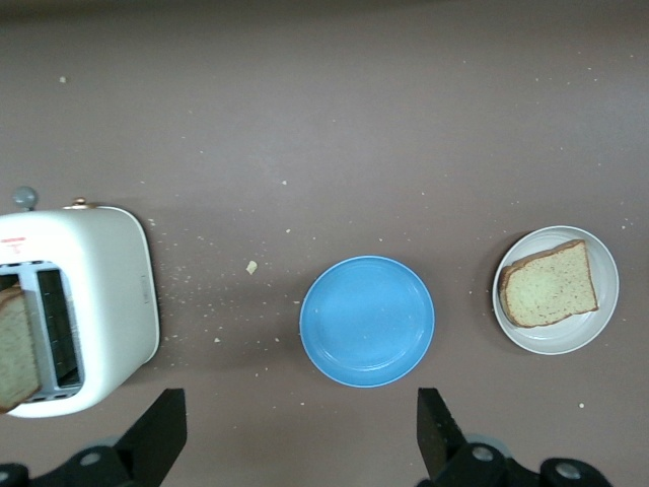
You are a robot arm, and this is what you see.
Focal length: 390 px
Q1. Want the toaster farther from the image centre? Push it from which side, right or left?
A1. Right.

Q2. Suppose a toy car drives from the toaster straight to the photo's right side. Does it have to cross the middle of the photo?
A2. Yes.

